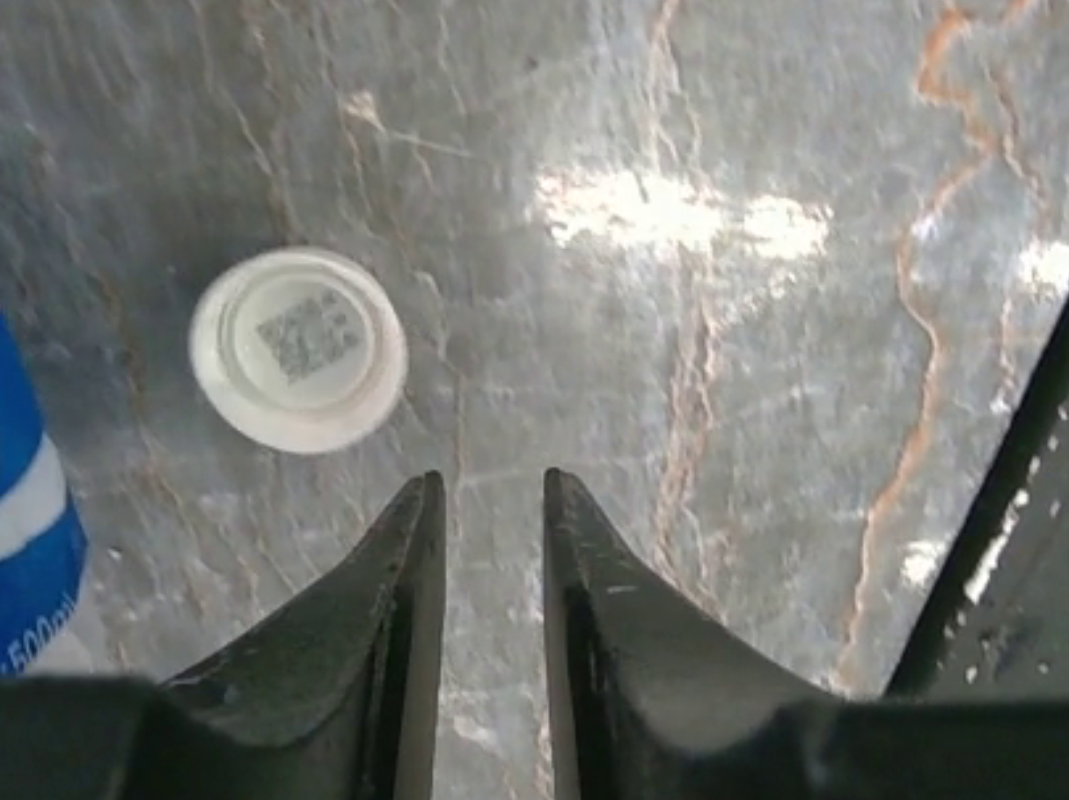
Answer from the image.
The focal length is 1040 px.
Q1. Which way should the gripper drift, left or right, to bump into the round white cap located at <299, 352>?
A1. left

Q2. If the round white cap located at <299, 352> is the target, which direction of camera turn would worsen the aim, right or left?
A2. right

